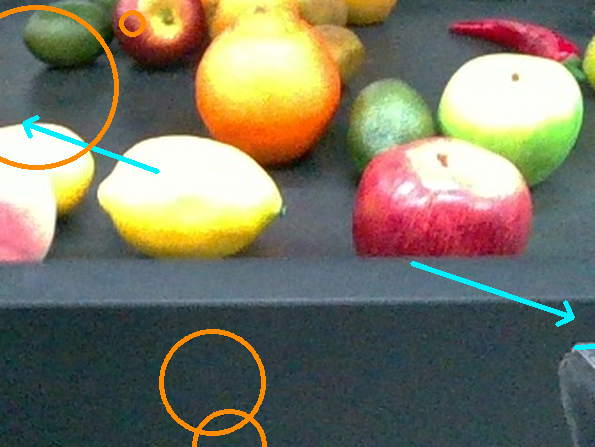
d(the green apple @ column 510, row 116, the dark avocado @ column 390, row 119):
7 cm
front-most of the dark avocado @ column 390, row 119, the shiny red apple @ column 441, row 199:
the shiny red apple
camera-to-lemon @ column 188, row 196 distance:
33 cm
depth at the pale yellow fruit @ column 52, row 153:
37 cm
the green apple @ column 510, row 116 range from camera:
42 cm
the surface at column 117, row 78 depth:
58 cm
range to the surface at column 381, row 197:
32 cm
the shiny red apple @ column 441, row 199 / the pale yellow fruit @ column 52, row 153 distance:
21 cm
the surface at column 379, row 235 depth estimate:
32 cm
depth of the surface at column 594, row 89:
60 cm
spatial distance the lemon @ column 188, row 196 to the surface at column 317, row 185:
13 cm
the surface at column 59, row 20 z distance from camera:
58 cm
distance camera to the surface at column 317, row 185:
44 cm
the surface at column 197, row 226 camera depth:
33 cm
